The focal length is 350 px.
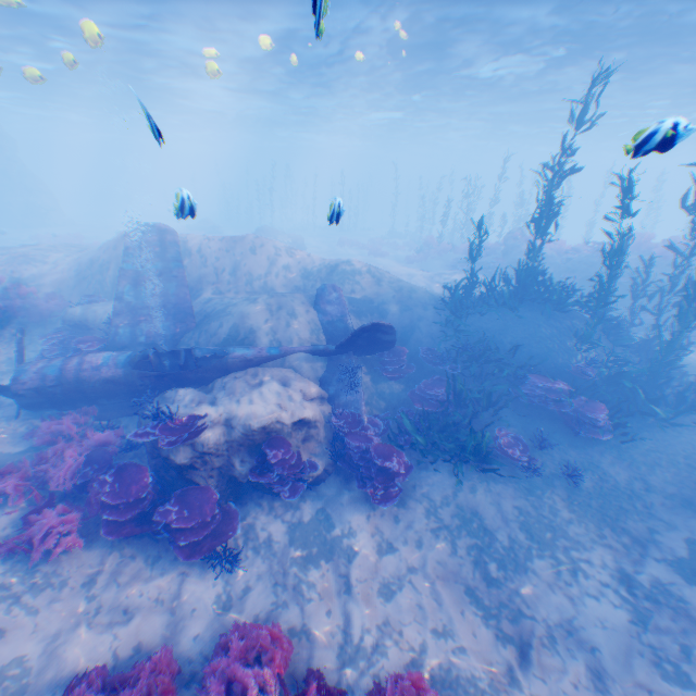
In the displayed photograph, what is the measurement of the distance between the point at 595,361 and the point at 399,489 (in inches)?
312

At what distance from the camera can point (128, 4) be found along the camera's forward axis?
1594 cm

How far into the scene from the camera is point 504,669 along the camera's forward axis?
18.8 feet

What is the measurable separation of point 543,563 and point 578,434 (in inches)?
156

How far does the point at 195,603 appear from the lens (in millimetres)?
6480

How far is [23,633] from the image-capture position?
5.46 meters

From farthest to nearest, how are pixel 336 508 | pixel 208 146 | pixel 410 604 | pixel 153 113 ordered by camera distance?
pixel 208 146 → pixel 153 113 → pixel 336 508 → pixel 410 604

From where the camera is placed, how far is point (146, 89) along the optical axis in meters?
30.8

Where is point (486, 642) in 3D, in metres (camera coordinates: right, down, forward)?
(2.45, 5.19, 6.14)

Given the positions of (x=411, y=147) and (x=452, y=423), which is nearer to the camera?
(x=452, y=423)

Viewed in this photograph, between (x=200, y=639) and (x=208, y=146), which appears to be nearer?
(x=200, y=639)

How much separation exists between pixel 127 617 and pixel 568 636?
7707 mm

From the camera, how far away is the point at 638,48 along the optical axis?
1784 cm

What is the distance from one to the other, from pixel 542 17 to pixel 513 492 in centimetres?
1981

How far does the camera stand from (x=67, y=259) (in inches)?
660

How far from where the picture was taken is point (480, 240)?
12602mm

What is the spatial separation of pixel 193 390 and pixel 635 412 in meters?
12.6

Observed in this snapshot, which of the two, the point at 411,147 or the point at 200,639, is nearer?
the point at 200,639

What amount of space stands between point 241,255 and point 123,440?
8.84 meters

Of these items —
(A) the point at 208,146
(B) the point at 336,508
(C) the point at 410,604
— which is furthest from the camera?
(A) the point at 208,146

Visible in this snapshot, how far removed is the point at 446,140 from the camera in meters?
51.8

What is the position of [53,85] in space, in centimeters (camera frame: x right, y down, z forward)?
(-2609, -2329, 3086)

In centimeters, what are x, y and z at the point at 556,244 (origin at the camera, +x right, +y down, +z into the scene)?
(1445, -720, 2414)
